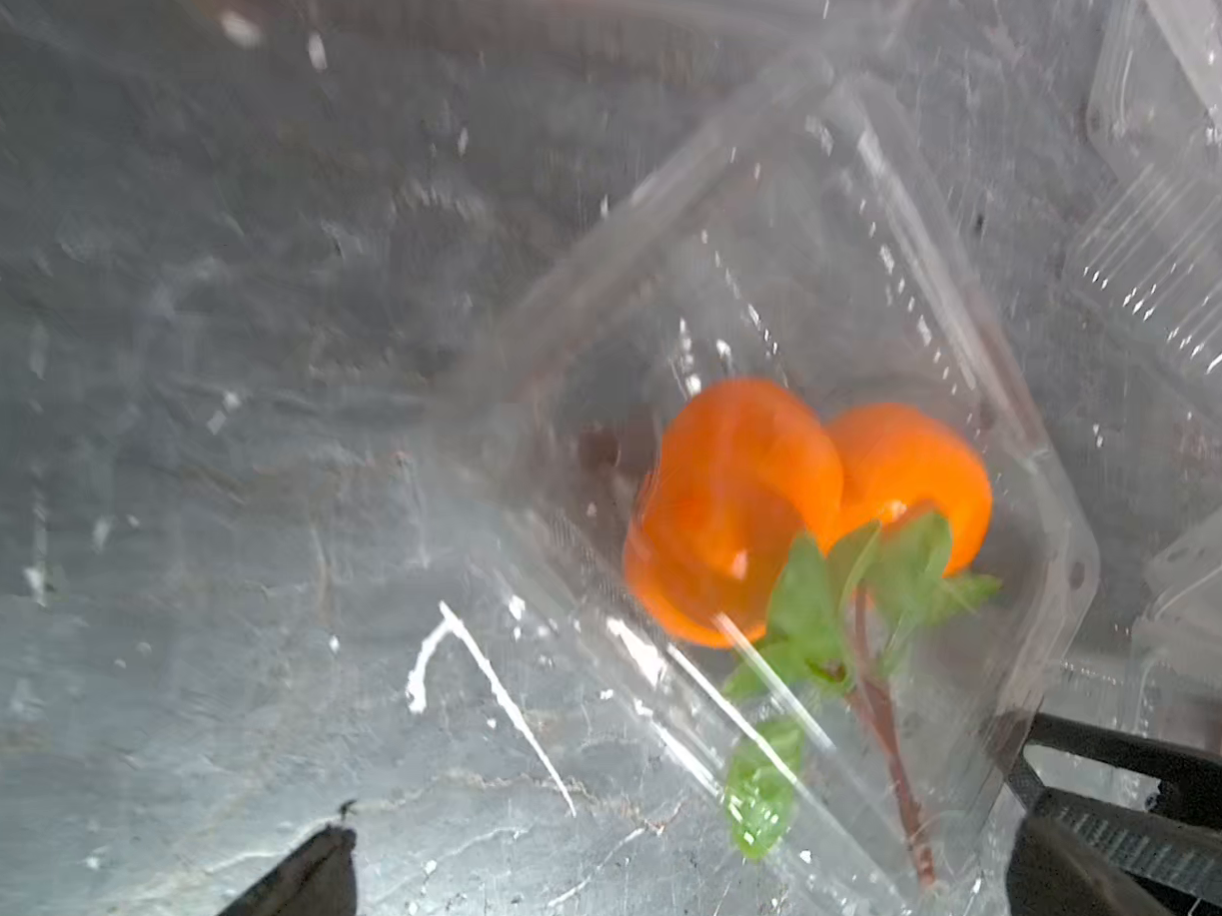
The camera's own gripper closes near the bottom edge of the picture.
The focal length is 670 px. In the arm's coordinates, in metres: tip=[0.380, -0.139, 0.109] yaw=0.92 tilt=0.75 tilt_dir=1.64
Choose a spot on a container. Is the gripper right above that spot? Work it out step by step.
Container: pixel (775, 262)
Where the gripper would land: (480, 705)
Gap right in the image ≈ 0.096 m
Gap up in the image ≈ 0.122 m
Image right, in the arm's axes = (cos(yaw), sin(yaw)) = (cos(0.92), sin(0.92)) = (0.606, 0.796)
Image up, in the arm's axes = (-sin(yaw), cos(yaw)) = (-0.796, 0.606)
Move = gap right × image right + gap up × image up = 0.096 × (0.606, 0.796) + 0.122 × (-0.796, 0.606) = (-0.039, 0.150) m
Target = tip + move = (0.380, -0.139) + (-0.039, 0.150) = (0.341, 0.011) m
Distance to move = √((-0.039)² + 0.150²) = 0.155 m
Lined up (within 0.02 m)? 0.155 ≥ 0.02, so no
